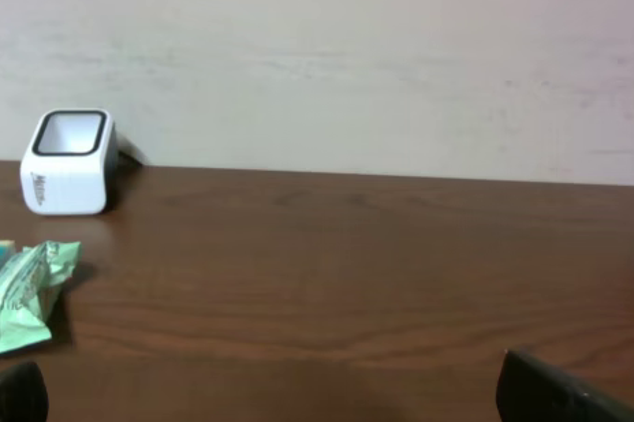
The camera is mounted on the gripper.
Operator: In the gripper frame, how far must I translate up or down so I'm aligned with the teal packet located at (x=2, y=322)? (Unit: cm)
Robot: 10.6 cm down.
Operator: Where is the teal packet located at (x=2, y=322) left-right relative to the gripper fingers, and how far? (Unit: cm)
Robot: 17.8 cm to the left.
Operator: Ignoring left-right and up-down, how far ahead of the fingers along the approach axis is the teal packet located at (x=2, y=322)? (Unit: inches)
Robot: Approx. 6.8 in.
